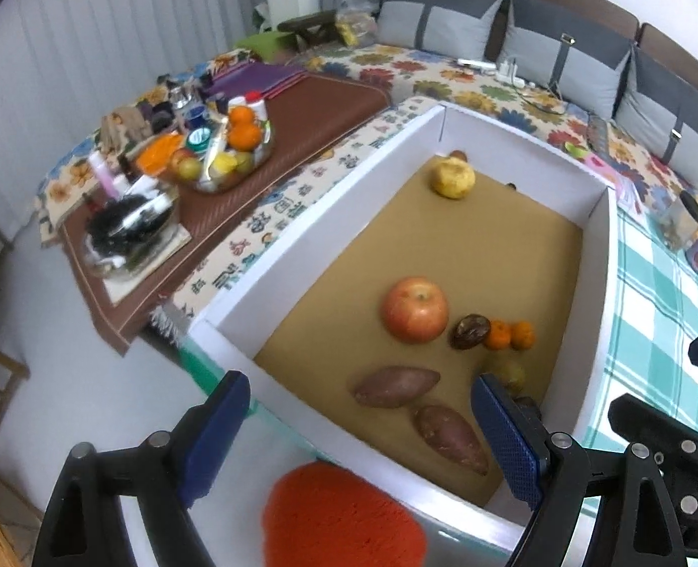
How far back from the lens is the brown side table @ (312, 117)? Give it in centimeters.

74.3 centimeters

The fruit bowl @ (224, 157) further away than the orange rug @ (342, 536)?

yes

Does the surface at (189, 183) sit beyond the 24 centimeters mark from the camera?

yes

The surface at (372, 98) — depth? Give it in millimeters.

807 millimeters

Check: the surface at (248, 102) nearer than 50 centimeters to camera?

no

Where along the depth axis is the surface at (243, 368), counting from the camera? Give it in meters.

0.216 meters

